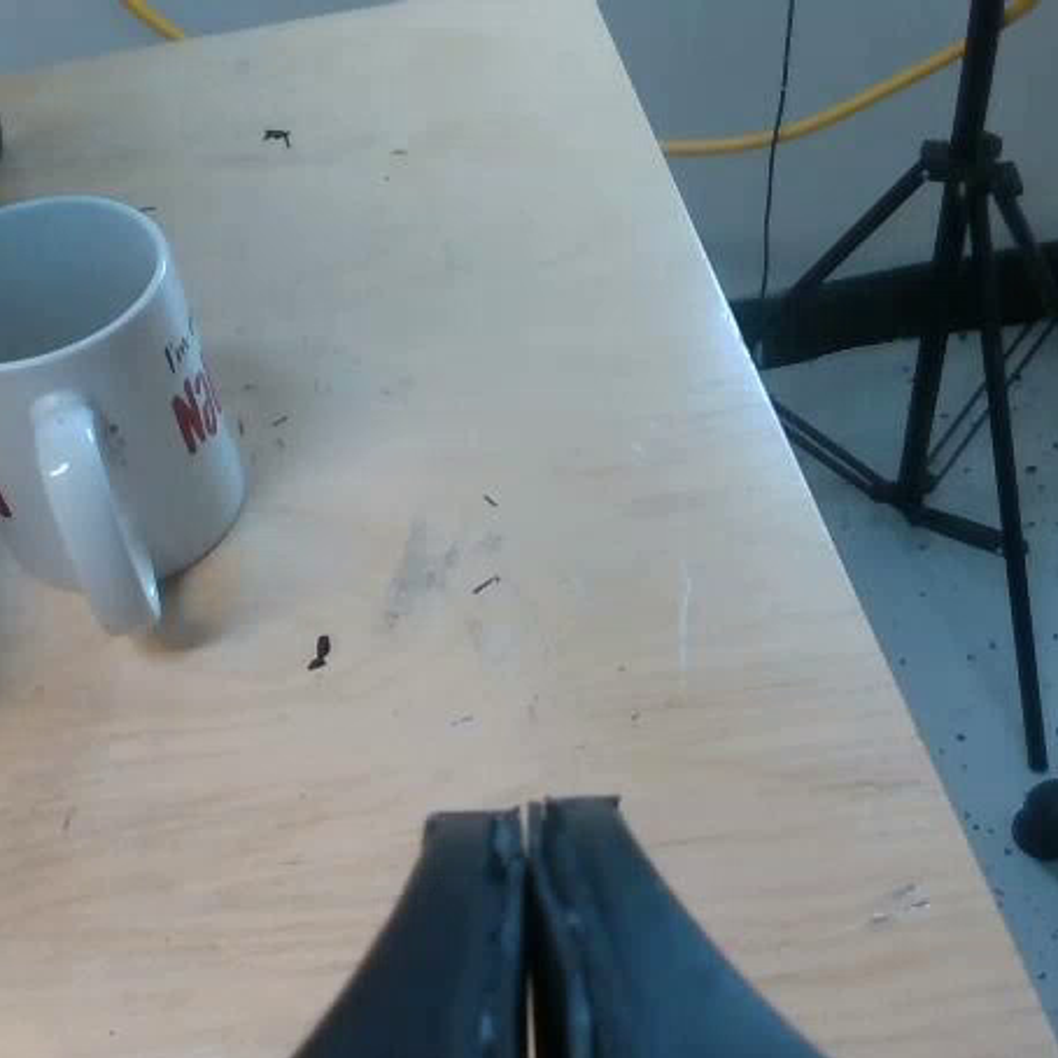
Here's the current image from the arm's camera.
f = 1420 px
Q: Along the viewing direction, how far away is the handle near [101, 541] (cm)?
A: 38.8 centimetres.
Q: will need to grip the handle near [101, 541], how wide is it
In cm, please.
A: 1.7 centimetres.
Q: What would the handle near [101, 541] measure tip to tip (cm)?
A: 7.0 centimetres.
